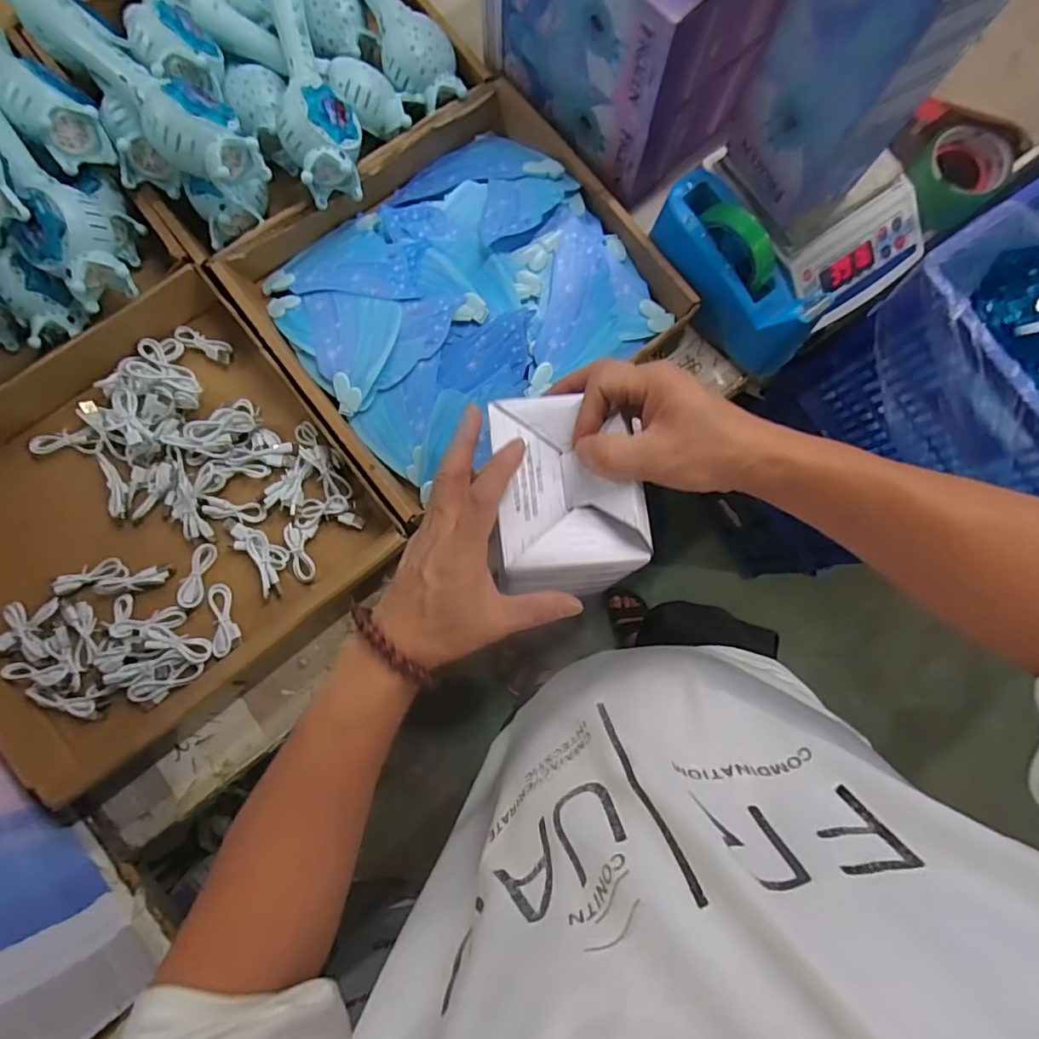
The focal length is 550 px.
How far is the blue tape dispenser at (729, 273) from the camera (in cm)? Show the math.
Edges: (667, 195), (800, 348)
Physical span ≈ 21.0 cm
Span in the image = sqrt((800 - 667)^2 + (348 - 195)^2) = 203 px
Depth = focal length * physical span / span in the image = 550 * 21.0 / 203 = 56.9 cm
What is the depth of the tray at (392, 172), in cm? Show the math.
Edges: (305, 397), (611, 193)
Physical span ≈ 39.0 cm
Span in the image = sqrt((611 - 305)^2 + (397 - 193)^2) = 368 px
Depth = focal length * physical span / span in the image = 550 * 39.0 / 368 = 58.3 cm
